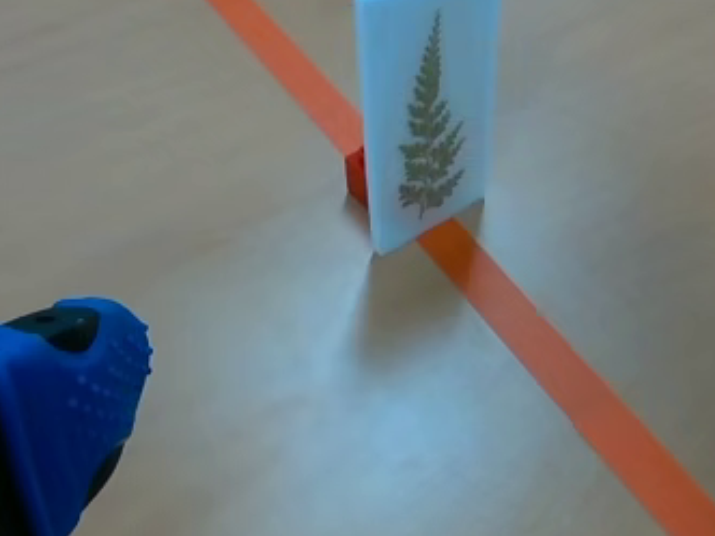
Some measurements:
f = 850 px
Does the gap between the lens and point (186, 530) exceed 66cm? no
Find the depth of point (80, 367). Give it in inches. The camera is 3.8in from point (80, 367).
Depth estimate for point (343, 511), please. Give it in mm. It's roughly 268mm from the lens.
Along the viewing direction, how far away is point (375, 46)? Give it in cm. 25.5cm, roughly.
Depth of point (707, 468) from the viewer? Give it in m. It's about 0.272m away.
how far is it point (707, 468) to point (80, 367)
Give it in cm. approx 23.5cm
